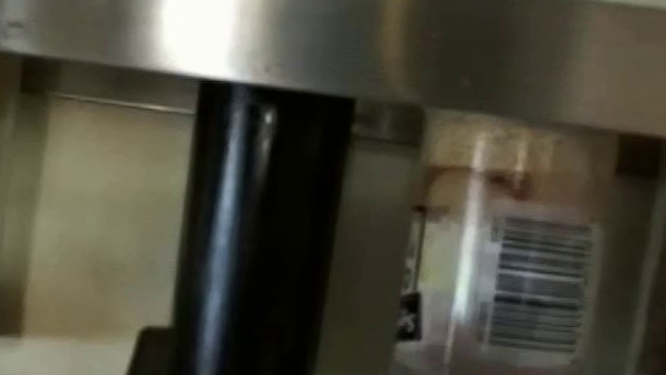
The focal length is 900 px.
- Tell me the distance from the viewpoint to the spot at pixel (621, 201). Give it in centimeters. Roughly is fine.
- about 27cm
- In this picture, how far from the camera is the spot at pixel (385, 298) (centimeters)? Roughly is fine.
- about 27cm
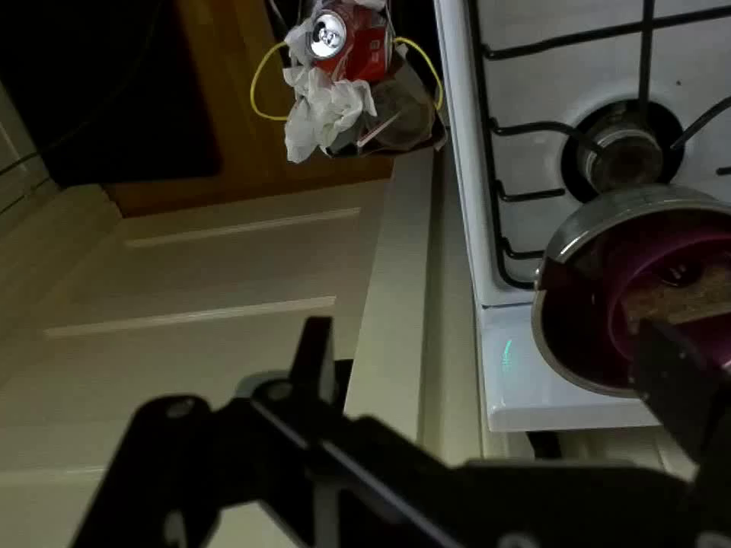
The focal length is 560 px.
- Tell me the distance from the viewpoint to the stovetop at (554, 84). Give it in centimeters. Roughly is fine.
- about 47cm
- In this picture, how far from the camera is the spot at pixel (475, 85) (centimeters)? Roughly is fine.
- about 46cm
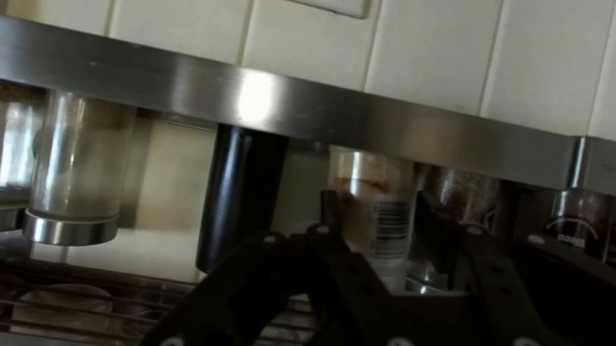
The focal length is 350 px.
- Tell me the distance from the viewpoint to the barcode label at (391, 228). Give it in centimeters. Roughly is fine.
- about 17cm
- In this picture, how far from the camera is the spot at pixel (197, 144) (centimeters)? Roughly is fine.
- about 23cm
